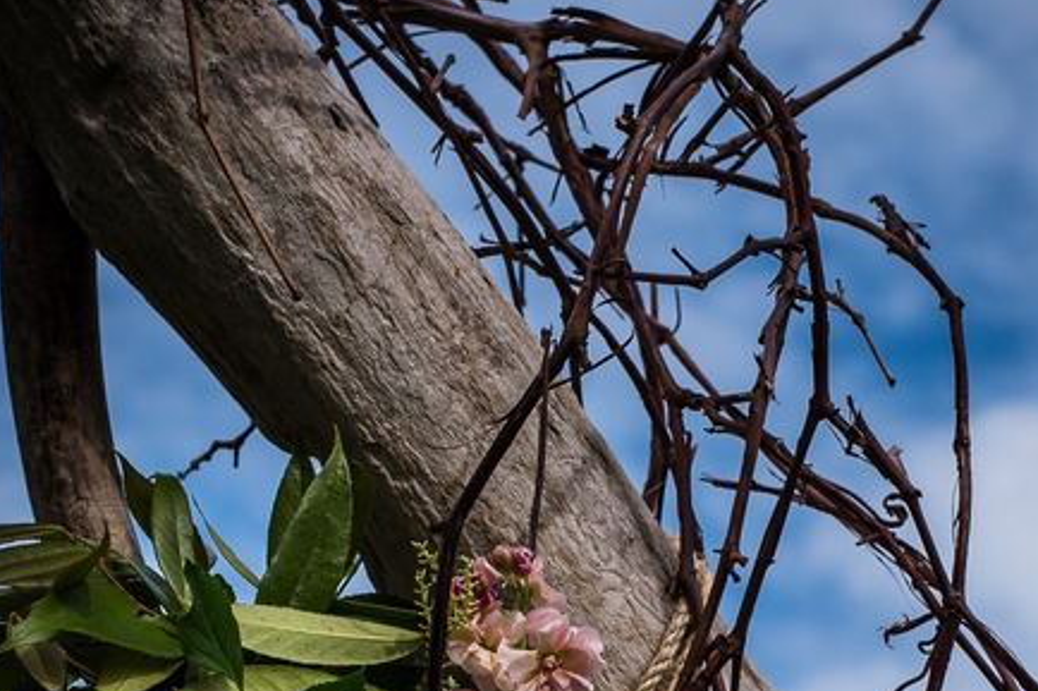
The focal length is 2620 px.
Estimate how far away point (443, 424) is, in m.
1.08
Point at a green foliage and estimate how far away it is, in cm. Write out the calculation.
Position in the image: (312, 541)
Opposite edges: (292, 606), (338, 441)
Size in the image = √((338 - 292)² + (606 - 441)²) = 171 px
Real size ≈ 6.8 cm
Depth = focal length · real size / size in the image = 2620 · 6.8 / 171 = 104.2 cm
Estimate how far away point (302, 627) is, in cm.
101.9
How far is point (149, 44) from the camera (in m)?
1.07
